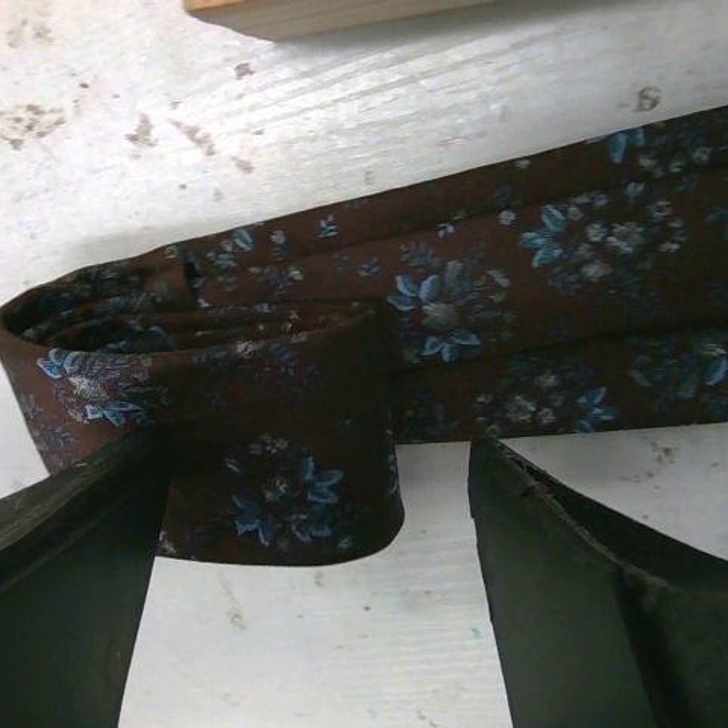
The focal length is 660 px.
In this image, the fabric at 706,269 sits on the gripper's right.
